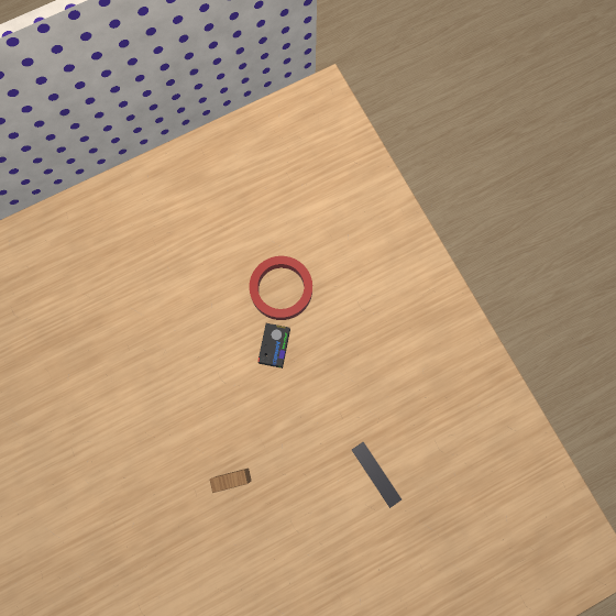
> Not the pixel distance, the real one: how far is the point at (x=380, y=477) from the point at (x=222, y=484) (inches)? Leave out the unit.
9.7
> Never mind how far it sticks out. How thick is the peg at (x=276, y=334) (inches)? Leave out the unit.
0.7
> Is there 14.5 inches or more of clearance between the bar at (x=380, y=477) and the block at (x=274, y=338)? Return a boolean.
false
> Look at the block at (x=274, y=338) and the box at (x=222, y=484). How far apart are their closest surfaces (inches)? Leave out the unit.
6.5
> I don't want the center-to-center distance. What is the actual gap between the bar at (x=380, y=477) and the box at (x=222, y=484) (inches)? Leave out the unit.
6.4
